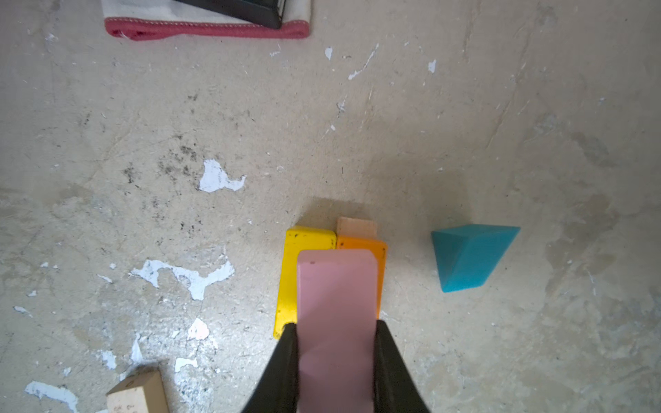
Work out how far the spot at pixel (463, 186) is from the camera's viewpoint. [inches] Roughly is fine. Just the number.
6

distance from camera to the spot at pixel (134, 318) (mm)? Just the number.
158

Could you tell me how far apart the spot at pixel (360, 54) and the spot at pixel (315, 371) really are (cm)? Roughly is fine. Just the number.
17

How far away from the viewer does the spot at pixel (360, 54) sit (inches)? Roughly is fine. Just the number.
6

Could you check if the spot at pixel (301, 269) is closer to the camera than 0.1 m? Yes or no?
Yes

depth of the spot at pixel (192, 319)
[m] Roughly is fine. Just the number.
0.16

